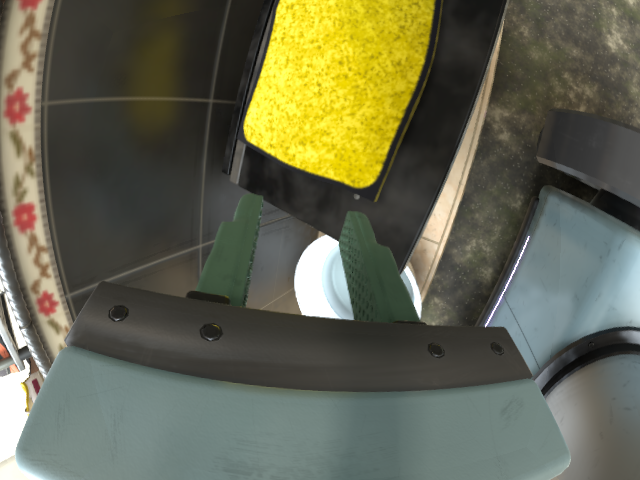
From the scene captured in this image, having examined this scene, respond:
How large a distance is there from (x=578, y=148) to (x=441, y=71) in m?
0.181

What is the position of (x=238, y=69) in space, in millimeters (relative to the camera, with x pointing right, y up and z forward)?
(-105, 220, 344)

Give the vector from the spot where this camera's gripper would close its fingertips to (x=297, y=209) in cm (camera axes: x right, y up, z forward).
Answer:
(-1.4, 2.1, 15.4)

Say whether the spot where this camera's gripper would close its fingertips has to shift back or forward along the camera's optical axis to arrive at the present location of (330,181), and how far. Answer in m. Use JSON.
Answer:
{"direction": "forward", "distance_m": 0.118}

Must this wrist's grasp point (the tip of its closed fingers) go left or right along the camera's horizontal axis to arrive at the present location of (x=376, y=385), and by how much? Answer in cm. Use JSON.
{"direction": "right", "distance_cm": 2.0}

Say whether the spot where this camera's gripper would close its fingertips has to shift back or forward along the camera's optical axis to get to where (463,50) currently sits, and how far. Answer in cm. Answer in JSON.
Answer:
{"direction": "forward", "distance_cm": 3.2}

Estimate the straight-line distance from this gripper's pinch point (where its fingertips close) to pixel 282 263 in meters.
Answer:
0.490

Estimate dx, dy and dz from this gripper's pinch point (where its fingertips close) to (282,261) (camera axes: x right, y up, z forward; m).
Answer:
(-0.069, -0.054, 0.478)

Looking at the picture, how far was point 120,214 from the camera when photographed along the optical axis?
286 mm

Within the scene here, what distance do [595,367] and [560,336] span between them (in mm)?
58

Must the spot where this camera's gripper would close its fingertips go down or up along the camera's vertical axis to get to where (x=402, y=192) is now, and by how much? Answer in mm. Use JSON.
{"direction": "up", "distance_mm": 29}

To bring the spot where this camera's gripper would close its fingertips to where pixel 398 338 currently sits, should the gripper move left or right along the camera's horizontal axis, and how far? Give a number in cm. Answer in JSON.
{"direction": "right", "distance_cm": 2.7}

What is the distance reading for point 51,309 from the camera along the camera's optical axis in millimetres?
235

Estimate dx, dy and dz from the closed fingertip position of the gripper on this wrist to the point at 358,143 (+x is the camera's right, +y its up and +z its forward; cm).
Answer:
(4.1, 7.1, 9.6)

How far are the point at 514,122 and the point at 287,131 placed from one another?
0.469m

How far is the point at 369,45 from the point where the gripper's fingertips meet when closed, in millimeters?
172

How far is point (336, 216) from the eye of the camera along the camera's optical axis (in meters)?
0.284

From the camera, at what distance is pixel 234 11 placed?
0.293m

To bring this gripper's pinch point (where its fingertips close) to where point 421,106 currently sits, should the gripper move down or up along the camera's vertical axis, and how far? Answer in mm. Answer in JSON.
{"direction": "up", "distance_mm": 95}

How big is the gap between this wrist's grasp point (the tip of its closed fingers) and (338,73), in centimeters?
16.0
